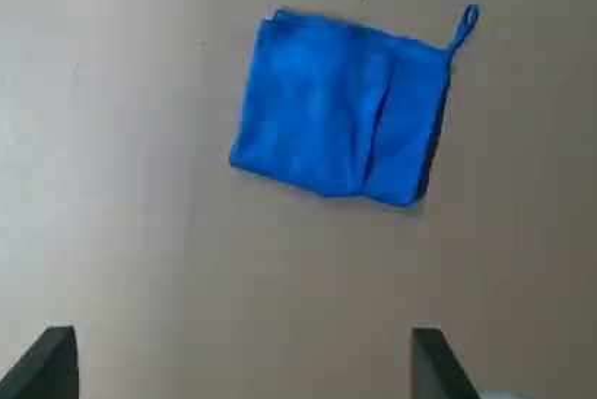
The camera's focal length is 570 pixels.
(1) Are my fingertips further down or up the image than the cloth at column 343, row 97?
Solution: down
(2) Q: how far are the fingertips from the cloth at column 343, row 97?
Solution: 352 mm
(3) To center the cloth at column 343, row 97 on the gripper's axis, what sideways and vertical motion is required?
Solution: right 63 mm; up 48 mm
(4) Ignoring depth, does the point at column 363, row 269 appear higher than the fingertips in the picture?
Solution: yes
